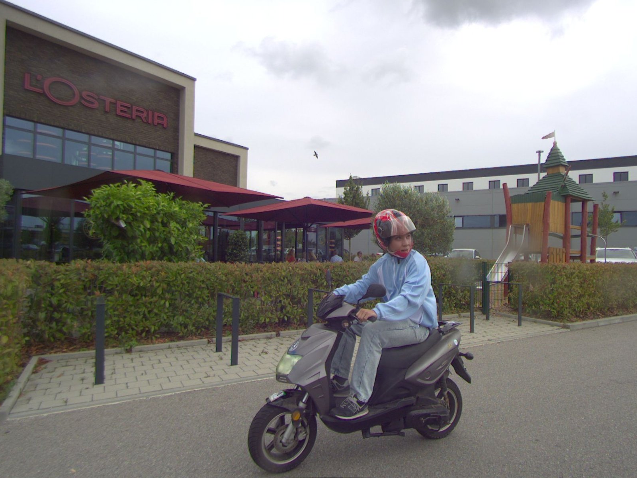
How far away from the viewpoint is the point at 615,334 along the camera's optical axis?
21.5ft

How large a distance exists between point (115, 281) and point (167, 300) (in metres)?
0.81

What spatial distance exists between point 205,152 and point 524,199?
1542 cm

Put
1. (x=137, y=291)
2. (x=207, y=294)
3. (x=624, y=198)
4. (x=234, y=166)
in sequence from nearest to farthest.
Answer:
(x=137, y=291) → (x=207, y=294) → (x=234, y=166) → (x=624, y=198)

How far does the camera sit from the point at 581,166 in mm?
56044

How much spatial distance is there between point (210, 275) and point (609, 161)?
2581 inches

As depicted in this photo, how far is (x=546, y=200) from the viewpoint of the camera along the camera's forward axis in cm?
1243

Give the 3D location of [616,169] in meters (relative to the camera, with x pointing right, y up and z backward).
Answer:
(42.10, 9.45, -54.02)

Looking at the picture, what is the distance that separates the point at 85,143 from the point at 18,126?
7.13 feet

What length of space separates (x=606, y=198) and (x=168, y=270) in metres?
35.3

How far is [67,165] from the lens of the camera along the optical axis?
12.1 meters

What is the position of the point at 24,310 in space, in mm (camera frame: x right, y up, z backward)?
(-3820, -890, -5227)

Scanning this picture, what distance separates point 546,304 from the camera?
307 inches

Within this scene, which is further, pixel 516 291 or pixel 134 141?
pixel 134 141

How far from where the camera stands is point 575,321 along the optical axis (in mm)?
7425

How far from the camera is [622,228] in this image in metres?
29.7

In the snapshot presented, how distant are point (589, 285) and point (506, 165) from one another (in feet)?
195

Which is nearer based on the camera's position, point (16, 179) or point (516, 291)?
point (516, 291)

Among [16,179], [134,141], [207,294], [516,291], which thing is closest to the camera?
[207,294]

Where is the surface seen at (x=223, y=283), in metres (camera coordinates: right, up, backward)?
(-1.49, -0.67, -6.22)

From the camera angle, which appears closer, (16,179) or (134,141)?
(16,179)

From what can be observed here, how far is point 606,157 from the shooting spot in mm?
54536

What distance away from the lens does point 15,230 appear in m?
11.3
